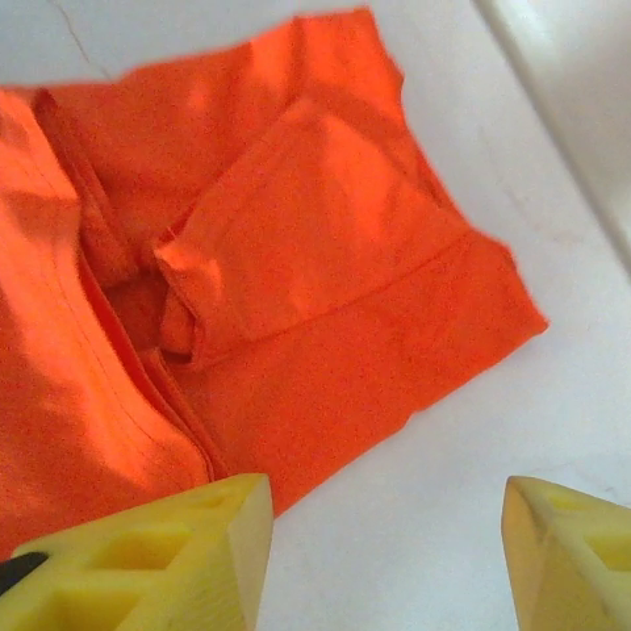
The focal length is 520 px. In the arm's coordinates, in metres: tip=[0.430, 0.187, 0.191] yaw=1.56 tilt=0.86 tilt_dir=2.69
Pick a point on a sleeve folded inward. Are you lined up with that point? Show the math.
Sleeve folded inward: at (293, 237)
Where the gripper would land, going straight down: (226, 479)
Error right in the picture ≈ 0.022 m
Error up in the picture ≈ 0.123 m
Picture right, in the arm's axes = (cos(yaw), sin(yaw)) = (cos(1.56), sin(1.56)) = (0.011, 1.000)
Picture up, in the arm's axes = (-sin(yaw), cos(yaw)) = (-1.000, 0.011)
Move = error right × picture right + error up × picture up = 0.022 × (0.011, 1.000) + 0.123 × (-1.000, 0.011) = (-0.123, 0.023) m
New position = tip + move = (0.430, 0.187) + (-0.123, 0.023) = (0.307, 0.210) m
Length of the move = √((-0.123)² + 0.023²) = 0.125 m
Lined up (within 0.02 m)? 0.125 ≥ 0.02, so no
